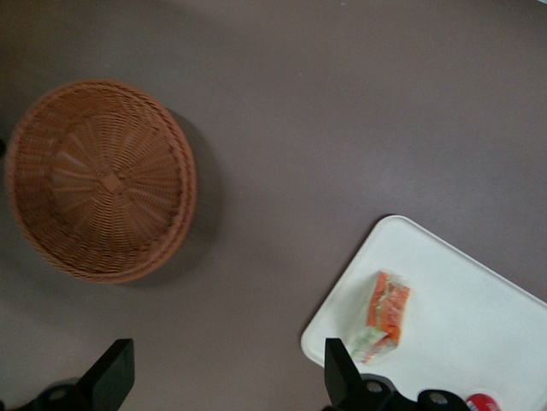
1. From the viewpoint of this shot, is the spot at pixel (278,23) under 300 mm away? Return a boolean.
False
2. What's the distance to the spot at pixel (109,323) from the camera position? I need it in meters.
0.552 m.
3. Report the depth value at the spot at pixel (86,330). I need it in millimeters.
558 mm.
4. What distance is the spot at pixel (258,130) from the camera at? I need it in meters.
0.497 m.
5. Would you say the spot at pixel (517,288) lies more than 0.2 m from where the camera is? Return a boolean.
True
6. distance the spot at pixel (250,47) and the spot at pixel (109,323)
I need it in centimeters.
49.6 cm.
